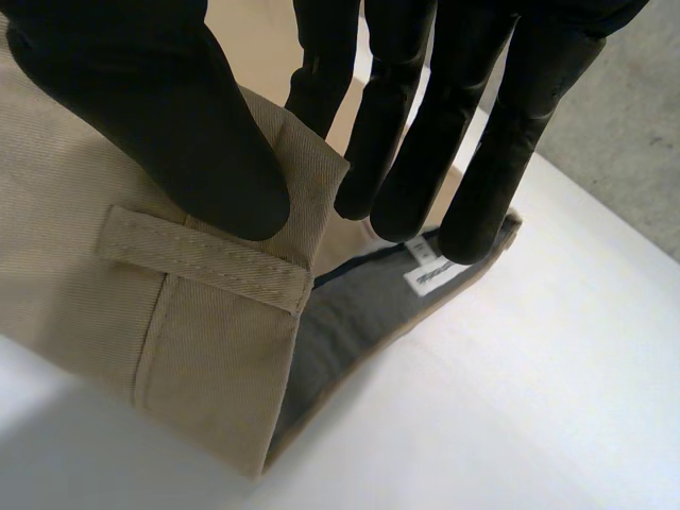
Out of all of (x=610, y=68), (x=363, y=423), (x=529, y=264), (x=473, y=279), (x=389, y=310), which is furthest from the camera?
(x=610, y=68)

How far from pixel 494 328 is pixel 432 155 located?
6.86 inches

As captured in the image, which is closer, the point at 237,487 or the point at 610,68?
the point at 237,487

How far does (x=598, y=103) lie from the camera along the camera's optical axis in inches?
23.23

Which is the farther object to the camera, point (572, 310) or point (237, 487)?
point (572, 310)

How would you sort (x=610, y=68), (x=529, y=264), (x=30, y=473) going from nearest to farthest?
(x=30, y=473), (x=529, y=264), (x=610, y=68)

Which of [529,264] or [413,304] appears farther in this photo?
[529,264]

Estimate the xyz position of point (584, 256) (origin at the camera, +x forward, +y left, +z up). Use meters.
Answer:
(0.431, -0.258, -0.005)

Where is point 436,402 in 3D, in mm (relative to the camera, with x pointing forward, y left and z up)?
(200, -48, -72)

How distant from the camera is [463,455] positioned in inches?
7.40

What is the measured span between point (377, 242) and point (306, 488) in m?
0.154

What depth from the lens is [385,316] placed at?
0.733ft

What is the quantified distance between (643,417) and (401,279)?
0.653ft

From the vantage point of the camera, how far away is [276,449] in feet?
0.490

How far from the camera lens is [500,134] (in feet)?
0.376

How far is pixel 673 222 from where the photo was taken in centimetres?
60.1

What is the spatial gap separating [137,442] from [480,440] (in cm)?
15.1

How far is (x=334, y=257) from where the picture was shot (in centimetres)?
23.7

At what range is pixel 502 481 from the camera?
7.46 inches

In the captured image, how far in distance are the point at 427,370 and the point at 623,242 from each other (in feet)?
1.537

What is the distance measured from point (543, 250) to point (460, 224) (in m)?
0.313

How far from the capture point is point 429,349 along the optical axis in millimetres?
223

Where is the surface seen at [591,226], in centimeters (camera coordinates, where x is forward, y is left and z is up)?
(51.7, -31.7, 3.1)
